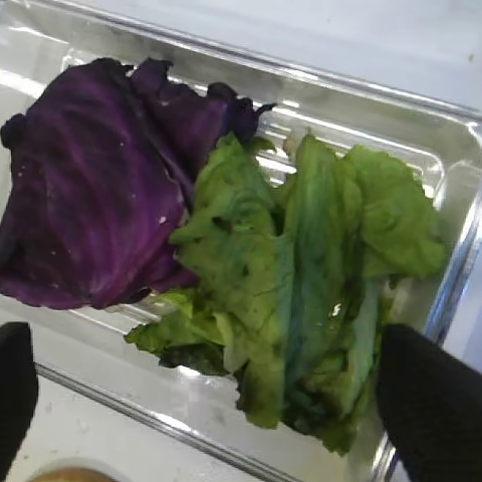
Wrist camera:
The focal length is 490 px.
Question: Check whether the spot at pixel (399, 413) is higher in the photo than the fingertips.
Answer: no

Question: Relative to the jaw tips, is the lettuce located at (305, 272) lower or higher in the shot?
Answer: higher

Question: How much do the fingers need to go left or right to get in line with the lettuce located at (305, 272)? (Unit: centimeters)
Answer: right 3.6

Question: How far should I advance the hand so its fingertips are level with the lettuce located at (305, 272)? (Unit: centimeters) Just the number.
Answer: 6.0

